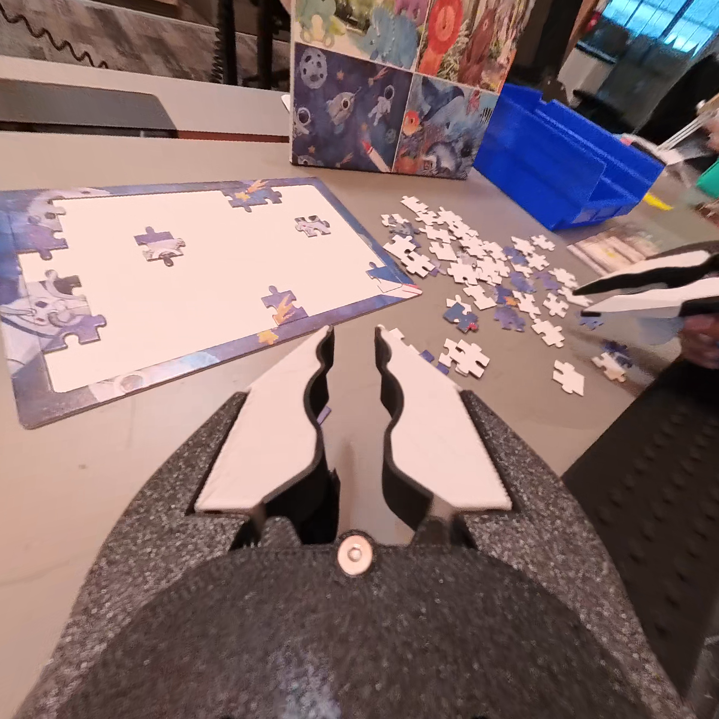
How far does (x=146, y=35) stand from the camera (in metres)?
2.207

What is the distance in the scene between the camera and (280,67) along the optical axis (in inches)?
93.74

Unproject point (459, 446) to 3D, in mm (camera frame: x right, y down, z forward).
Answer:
(25, 22, 76)

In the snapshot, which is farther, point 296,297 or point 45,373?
point 296,297

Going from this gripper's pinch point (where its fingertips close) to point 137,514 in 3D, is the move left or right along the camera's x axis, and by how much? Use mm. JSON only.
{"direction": "left", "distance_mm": 45}

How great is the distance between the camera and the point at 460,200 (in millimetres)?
456

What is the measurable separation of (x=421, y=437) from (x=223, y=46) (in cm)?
202.7

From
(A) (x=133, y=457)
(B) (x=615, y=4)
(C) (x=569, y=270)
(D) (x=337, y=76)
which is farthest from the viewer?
(B) (x=615, y=4)

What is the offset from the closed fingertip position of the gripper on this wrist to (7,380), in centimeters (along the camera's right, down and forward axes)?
(-19.4, 2.6, 1.4)

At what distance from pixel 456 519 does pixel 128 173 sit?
1.293 ft

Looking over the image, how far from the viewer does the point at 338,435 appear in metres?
0.199

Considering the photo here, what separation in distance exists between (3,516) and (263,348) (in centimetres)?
14.8

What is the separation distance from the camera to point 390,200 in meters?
0.398

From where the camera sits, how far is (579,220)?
0.457 m

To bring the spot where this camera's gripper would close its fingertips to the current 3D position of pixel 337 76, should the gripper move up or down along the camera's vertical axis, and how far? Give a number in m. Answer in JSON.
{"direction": "up", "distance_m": 0.304}

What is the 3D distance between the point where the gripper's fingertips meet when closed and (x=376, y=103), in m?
0.376

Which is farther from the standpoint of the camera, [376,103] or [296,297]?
[376,103]

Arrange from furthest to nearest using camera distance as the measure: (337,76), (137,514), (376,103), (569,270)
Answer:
1. (569,270)
2. (376,103)
3. (337,76)
4. (137,514)

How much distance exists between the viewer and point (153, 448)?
0.167 metres

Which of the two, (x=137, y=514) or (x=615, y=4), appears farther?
(x=615, y=4)

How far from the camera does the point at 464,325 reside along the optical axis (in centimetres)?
29.3

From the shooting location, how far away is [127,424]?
0.559 feet

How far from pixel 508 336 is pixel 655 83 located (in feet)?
21.732

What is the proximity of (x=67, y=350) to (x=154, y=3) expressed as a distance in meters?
4.029

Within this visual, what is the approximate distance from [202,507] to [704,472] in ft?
1.175

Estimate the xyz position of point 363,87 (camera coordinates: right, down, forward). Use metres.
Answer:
(0.005, -0.323, 0.357)

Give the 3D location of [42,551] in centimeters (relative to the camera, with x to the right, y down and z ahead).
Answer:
(-14.0, 8.5, 13.3)
